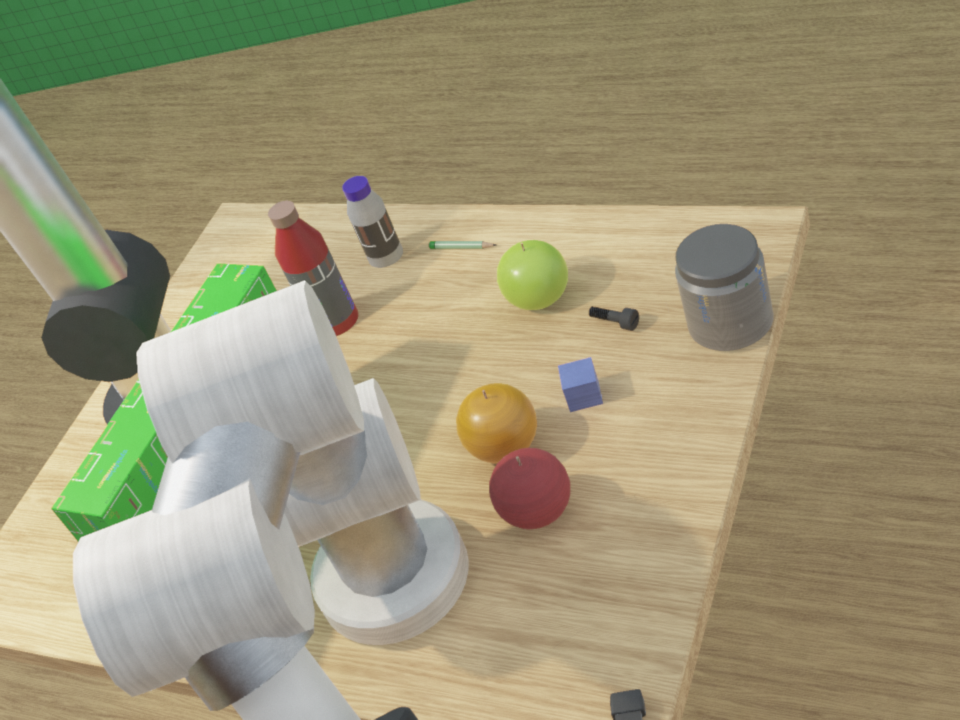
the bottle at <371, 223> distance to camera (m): 1.5
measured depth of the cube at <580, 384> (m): 1.3
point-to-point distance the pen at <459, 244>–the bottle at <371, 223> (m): 0.1
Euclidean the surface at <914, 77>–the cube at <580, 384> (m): 2.0
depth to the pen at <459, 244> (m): 1.5
